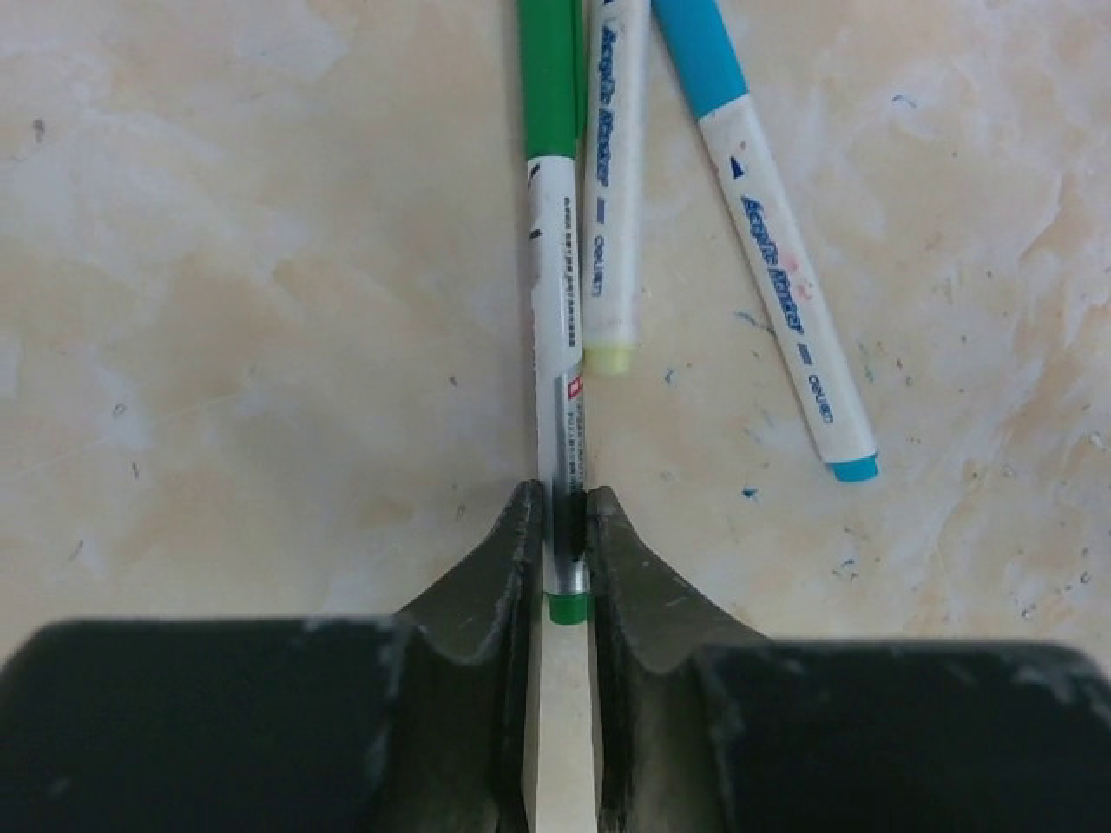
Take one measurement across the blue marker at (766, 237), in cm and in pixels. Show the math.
Actual span ≈ 1.2 cm
Opposite edges: (743, 246), (797, 226)
Span in pixels = √((797 − 743)² + (246 − 226)²) = 58 px
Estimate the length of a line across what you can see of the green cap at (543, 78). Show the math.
Actual span ≈ 1.3 cm
Opposite edges: (521, 80), (583, 77)
Span in pixels = √((583 − 521)² + (80 − 77)²) = 62 px
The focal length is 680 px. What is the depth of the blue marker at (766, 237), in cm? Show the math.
Distance from the camera = focal length × actual span ÷ span in pixels = 680 × 1.2 ÷ 58 = 14.1 cm
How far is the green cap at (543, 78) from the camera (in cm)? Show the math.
Distance from the camera = focal length × actual span ÷ span in pixels = 680 × 1.3 ÷ 62 = 14.3 cm
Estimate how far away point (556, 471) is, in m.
0.147
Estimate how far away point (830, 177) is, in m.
0.163
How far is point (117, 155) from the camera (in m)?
0.130
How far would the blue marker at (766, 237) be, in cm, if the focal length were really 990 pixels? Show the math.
Distance from the camera = focal length × actual span ÷ span in pixels = 990 × 1.2 ÷ 58 = 20.5 cm
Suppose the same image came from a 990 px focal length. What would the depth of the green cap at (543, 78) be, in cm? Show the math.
Distance from the camera = focal length × actual span ÷ span in pixels = 990 × 1.3 ÷ 62 = 20.8 cm
